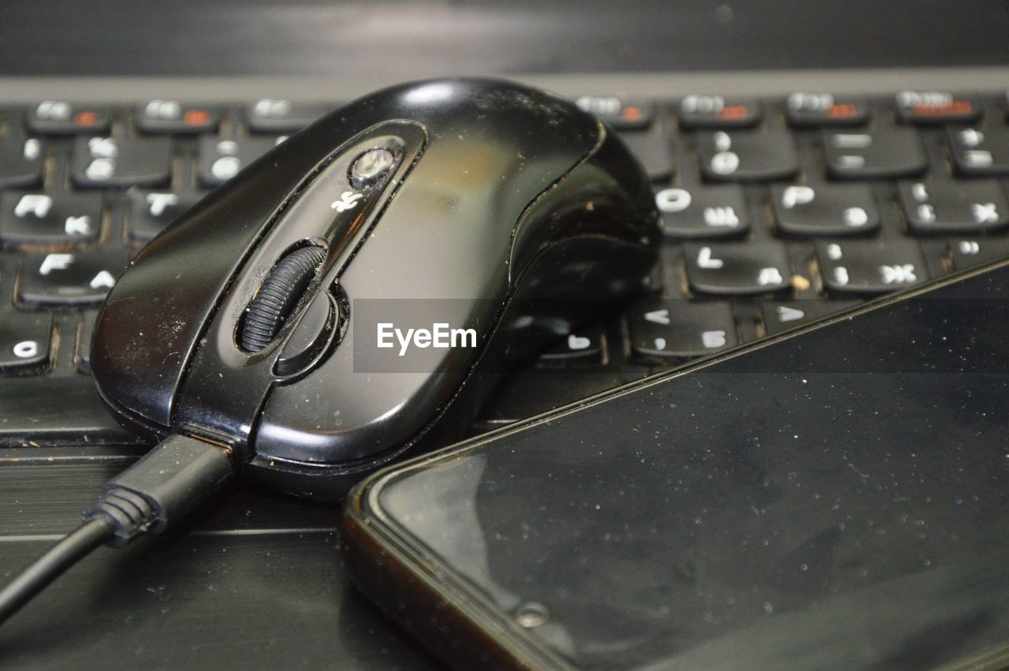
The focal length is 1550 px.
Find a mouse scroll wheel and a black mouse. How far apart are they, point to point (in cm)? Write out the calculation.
Mouse scroll wheel: pixel (278, 296), depth ≈ 20.7 cm
Black mouse: pixel (374, 269), depth ≈ 20.9 cm
Difference across the image ≈ 1.3 cm
Depth difference = 20.9 − 20.7 = 0.2 cm
Total distance = √(difference across the image² + depth difference²) = √(1.3² + 0.2²) = 1.3 cm
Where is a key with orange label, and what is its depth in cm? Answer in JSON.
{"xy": [67, 118], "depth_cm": 25.8}
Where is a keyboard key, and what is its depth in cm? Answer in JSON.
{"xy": [824, 209], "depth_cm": 25.0}
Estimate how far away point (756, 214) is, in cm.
25.0
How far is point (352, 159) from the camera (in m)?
0.222
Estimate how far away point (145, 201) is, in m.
0.246
